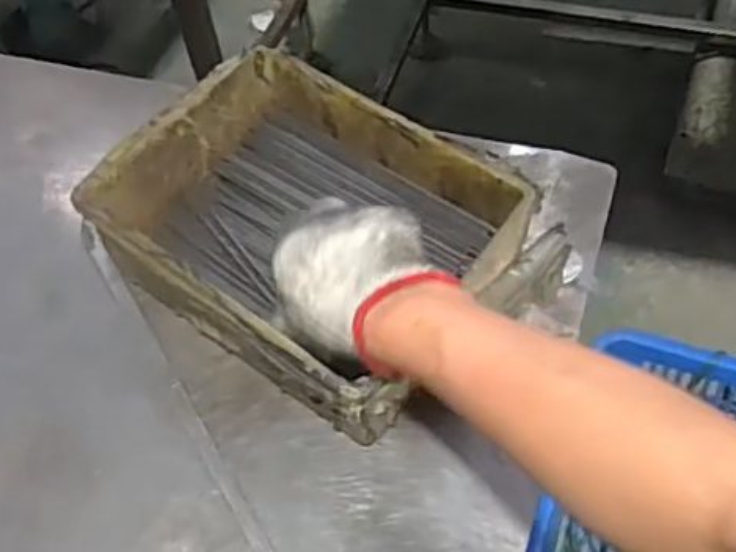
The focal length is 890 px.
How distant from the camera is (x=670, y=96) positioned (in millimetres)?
1583

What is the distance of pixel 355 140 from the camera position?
0.611m

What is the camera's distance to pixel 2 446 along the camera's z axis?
54.5cm

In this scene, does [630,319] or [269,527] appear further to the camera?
[630,319]

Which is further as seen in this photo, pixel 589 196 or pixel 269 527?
pixel 589 196

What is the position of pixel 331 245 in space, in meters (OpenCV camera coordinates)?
(-0.019, -0.016, 0.477)

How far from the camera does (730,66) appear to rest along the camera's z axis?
1597 mm

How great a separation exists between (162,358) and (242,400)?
62 mm

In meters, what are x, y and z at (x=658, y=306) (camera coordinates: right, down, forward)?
(0.466, 0.049, 1.419)

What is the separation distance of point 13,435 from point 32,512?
0.181 ft

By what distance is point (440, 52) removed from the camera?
5.833 ft

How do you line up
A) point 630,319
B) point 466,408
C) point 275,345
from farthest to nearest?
point 630,319
point 275,345
point 466,408

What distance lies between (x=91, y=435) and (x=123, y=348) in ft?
0.195

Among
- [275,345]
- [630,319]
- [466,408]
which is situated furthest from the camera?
[630,319]

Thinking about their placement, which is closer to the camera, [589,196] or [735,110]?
[589,196]

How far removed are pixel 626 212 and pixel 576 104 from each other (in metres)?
0.274

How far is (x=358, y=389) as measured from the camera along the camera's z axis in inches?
18.19

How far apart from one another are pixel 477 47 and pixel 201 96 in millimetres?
1259

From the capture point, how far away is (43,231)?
25.17 inches

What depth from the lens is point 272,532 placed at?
496mm

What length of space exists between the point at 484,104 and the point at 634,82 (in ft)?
0.920

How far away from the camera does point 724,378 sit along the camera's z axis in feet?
3.232

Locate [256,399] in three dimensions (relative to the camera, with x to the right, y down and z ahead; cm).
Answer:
(-6.7, 7.5, 54.6)
